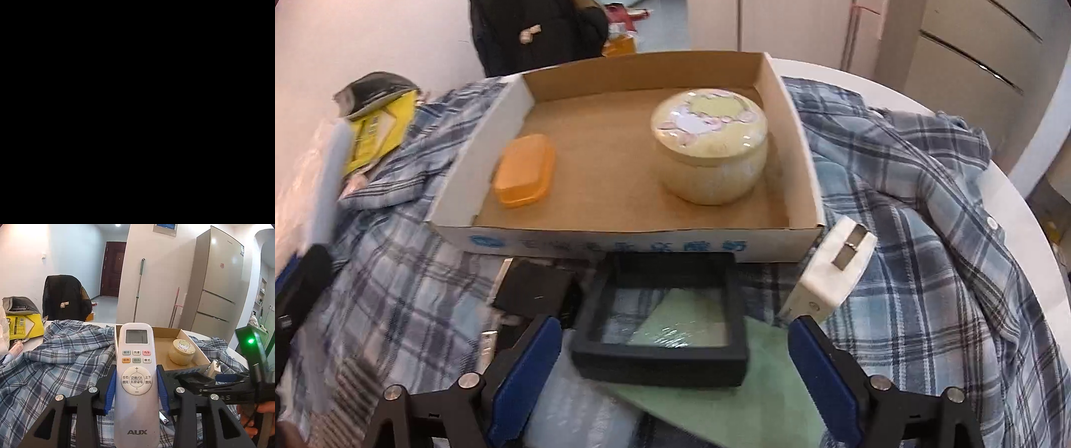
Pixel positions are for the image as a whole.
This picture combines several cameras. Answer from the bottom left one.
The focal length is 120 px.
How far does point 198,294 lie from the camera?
1.118 meters

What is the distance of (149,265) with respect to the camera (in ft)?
4.414

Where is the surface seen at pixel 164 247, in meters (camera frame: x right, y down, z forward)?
(0.360, -1.184, 1.203)

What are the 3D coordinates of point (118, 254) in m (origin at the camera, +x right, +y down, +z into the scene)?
(-0.664, -2.854, 3.332)

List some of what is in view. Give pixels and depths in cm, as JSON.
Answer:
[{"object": "blue-and-white plaid cloth", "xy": [41, 370], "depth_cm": 18.9}]

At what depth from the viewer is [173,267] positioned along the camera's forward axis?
132.9 centimetres

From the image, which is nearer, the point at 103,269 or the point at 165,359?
the point at 165,359

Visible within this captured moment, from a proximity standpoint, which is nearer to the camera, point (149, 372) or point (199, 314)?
point (149, 372)

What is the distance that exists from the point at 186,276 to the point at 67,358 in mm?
1659

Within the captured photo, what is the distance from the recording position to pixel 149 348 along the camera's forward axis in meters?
0.125

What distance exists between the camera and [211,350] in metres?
0.351

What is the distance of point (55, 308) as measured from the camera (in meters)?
1.092

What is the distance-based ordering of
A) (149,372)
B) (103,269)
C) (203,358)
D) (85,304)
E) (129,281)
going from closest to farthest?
(149,372) → (203,358) → (85,304) → (129,281) → (103,269)

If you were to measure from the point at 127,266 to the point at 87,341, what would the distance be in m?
1.411

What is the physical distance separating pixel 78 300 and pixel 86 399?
1369 millimetres

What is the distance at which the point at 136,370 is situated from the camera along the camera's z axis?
0.108 meters

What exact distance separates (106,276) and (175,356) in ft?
14.024

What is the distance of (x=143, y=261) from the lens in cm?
131.6
